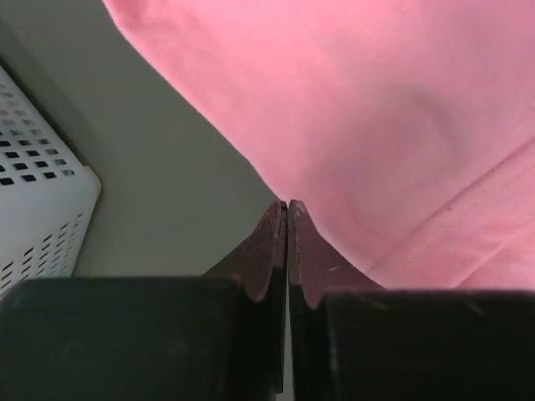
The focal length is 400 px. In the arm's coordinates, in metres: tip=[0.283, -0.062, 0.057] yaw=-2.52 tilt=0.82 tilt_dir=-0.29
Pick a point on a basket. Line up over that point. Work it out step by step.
Basket: pixel (28, 194)
Going straight down, the gripper lands at: (314, 195)
Gap right in the image: about -0.175 m
Gap up in the image: about -0.022 m
Image right, in the arm's axes = (cos(yaw), sin(yaw)) = (cos(-2.52), sin(-2.52)) = (-0.813, -0.582)
Image up, in the arm's axes = (-sin(yaw), cos(yaw)) = (0.582, -0.813)
Move = gap right * image right + gap up * image up = -0.175 * (-0.813, -0.582) + (-0.022) * (0.582, -0.813) = (0.129, 0.120) m
New position = tip + move = (0.283, -0.062) + (0.129, 0.120) = (0.412, 0.058) m
Length of the move = sqrt(0.129^2 + 0.120^2) = 0.176 m
Lined up before moving (within 0.02 m)? 0.176 >= 0.02, so no
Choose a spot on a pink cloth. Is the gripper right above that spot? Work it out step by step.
Pink cloth: pixel (399, 68)
Going straight down, the gripper lands at: (314, 195)
Gap right in the image: about 0.030 m
Gap up in the image: about 0.052 m
Image right, in the arm's axes = (cos(yaw), sin(yaw)) = (cos(-2.52), sin(-2.52)) = (-0.813, -0.582)
Image up, in the arm's axes = (-sin(yaw), cos(yaw)) = (0.582, -0.813)
Move = gap right * image right + gap up * image up = 0.030 * (-0.813, -0.582) + 0.052 * (0.582, -0.813) = (0.006, -0.060) m
New position = tip + move = (0.283, -0.062) + (0.006, -0.060) = (0.289, -0.122) m
Length of the move = sqrt(0.006^2 + (-0.060)^2) = 0.060 m
Lined up (within 0.02 m)? 0.060 >= 0.02, so no
